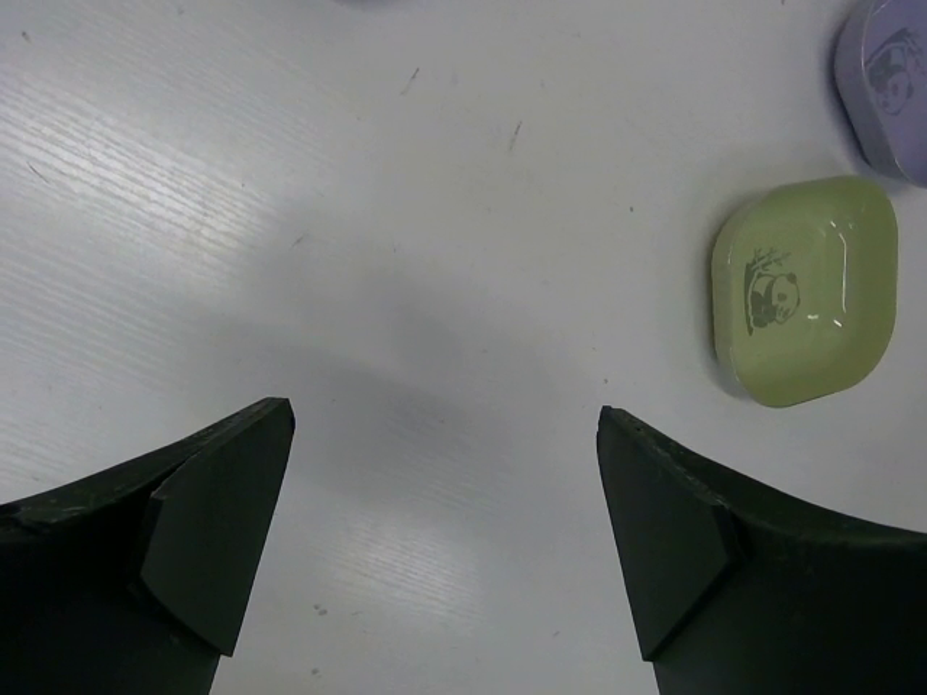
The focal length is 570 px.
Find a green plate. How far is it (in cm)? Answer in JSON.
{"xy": [806, 257], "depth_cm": 40.1}
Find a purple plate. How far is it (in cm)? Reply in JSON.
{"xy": [879, 64], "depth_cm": 39.7}
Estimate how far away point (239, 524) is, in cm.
11.8
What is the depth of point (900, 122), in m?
0.408
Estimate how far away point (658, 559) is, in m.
0.101
